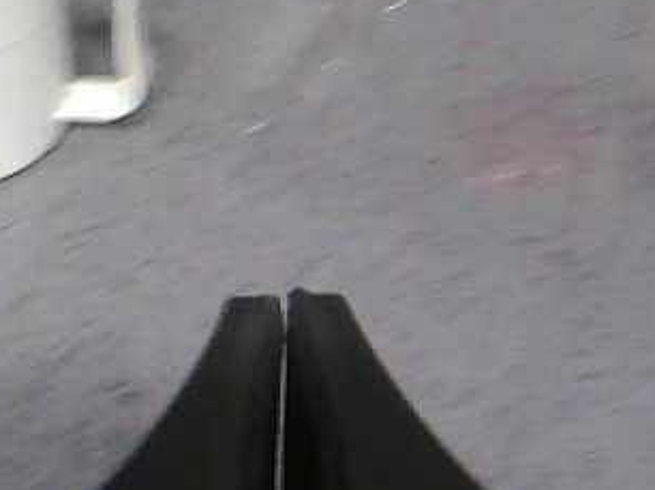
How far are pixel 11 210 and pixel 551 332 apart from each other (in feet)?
0.584

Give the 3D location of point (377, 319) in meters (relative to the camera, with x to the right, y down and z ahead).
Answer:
(0.015, 0.023, 0.331)

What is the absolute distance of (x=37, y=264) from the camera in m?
0.335

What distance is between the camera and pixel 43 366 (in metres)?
0.310

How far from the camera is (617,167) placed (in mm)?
382

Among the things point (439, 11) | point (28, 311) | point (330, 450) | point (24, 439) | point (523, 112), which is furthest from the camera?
point (439, 11)

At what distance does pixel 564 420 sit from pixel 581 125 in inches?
5.09

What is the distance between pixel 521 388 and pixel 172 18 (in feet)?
0.685

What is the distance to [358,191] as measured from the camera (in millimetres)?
366

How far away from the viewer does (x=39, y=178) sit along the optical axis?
1.177 feet

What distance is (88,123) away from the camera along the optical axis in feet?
1.242

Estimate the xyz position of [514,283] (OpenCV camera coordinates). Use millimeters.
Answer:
(60, 12, 344)

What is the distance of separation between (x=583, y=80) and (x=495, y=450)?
0.565 feet

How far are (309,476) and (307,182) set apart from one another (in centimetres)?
27.9

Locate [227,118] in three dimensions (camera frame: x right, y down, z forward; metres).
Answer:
(-0.037, -0.046, 0.385)

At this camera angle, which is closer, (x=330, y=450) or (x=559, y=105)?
(x=330, y=450)

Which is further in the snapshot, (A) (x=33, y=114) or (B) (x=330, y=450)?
(A) (x=33, y=114)

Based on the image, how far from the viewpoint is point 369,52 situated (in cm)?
41.7

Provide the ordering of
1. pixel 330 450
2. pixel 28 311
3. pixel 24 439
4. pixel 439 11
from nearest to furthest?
1. pixel 330 450
2. pixel 24 439
3. pixel 28 311
4. pixel 439 11

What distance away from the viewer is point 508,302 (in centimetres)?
33.8

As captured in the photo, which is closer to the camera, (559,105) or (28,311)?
(28,311)

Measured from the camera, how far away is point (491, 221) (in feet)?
1.182

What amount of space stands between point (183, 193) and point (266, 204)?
0.029m
